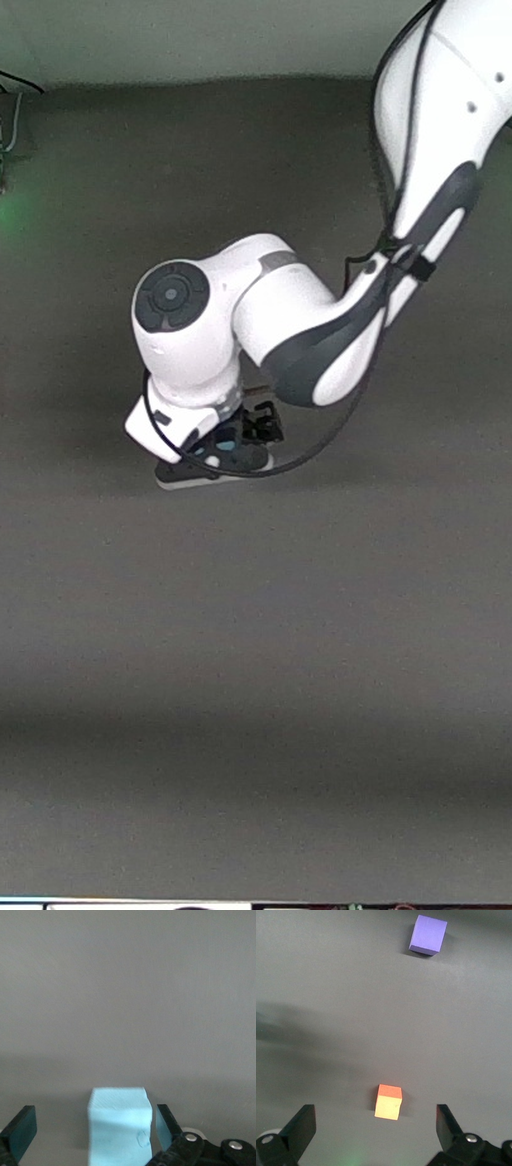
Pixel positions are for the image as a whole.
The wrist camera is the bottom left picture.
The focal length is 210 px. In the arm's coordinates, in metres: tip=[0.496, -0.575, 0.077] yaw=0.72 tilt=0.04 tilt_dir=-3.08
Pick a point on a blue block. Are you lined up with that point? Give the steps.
Blue block: at (116, 1126)
Where the gripper would land: (101, 1096)
Gap right in the image ≈ 0.015 m
Gap up in the image ≈ -0.021 m
Image right, in the arm's axes = (cos(yaw), sin(yaw)) = (cos(0.72), sin(0.72)) = (0.752, 0.659)
Image up, in the arm's axes = (-sin(yaw), cos(yaw)) = (-0.659, 0.752)
Move = gap right × image right + gap up × image up = 0.015 × (0.752, 0.659) + (-0.021) × (-0.659, 0.752) = (0.025, -0.006) m
Goal = tip + move = (0.496, -0.575) + (0.025, -0.006) = (0.521, -0.581) m
Distance to move = √(0.025² + (-0.006)²) = 0.026 m
Lined up (within 0.02 m)? 0.026 ≥ 0.02, so no
